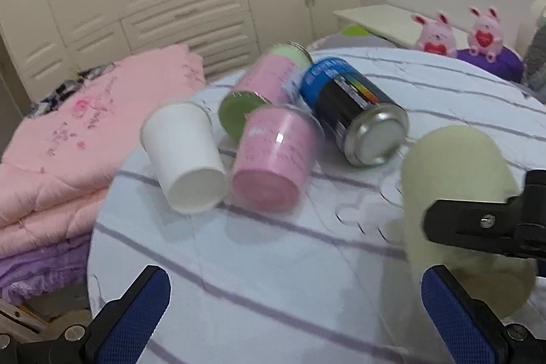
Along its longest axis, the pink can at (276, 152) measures nine centimetres.
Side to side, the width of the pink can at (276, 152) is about six centimetres.
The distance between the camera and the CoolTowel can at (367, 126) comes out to twenty-three centimetres.
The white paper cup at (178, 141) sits twenty-three centimetres from the camera.
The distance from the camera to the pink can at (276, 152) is twenty-two centimetres.
